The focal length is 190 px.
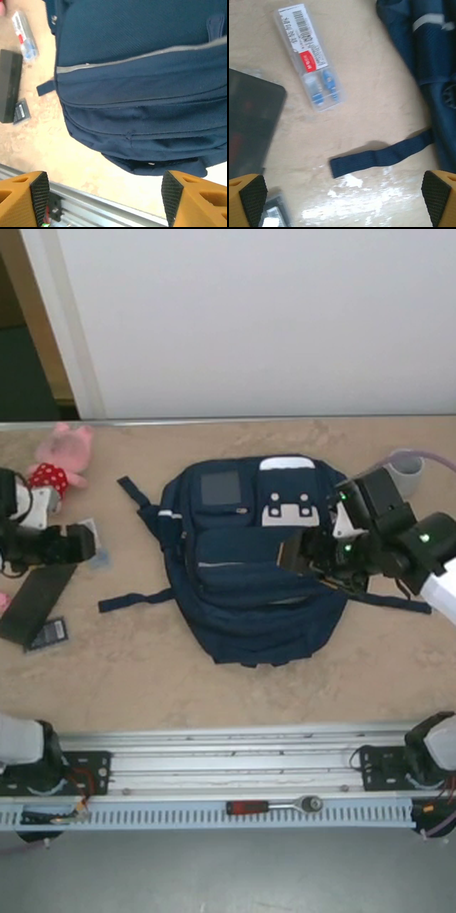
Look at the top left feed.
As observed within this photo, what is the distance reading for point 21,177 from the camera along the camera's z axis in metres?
0.080

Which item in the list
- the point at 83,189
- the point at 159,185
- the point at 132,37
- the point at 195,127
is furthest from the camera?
the point at 83,189

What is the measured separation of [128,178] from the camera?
349 mm

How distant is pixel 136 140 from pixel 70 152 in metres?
0.264

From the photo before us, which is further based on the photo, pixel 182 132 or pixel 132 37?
pixel 132 37

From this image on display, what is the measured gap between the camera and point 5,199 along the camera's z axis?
0.065 m

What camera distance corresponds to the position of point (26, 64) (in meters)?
0.472

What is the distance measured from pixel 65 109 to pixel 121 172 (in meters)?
0.174

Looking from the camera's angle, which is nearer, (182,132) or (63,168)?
(182,132)

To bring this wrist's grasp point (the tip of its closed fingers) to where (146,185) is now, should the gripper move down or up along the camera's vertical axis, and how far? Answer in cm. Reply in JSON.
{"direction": "down", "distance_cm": 9.3}

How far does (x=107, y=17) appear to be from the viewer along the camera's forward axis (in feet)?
0.755

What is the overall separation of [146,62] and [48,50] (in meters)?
0.309

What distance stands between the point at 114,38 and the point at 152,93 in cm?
9.0

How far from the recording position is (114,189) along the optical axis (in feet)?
1.216

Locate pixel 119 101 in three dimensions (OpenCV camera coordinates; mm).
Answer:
(6, -13, 199)

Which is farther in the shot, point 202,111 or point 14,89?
point 14,89

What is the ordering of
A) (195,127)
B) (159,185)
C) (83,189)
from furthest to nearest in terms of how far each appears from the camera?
(83,189), (159,185), (195,127)

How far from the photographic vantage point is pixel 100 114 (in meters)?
0.221

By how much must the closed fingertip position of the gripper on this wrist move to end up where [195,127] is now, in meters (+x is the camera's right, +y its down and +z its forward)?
(0.074, -0.021, 0.068)

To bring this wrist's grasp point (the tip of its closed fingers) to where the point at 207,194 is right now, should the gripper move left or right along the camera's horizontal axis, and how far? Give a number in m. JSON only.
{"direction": "right", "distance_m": 0.040}

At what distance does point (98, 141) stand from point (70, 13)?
7.27 inches

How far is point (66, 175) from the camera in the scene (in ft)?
1.464

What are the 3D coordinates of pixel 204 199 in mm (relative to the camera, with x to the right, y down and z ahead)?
(33, 31, 68)

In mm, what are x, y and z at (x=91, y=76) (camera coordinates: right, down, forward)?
(-27, -43, 219)

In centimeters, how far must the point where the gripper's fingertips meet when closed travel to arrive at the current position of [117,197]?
30.6

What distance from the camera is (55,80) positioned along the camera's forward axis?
26.0 centimetres

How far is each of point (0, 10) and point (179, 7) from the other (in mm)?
490
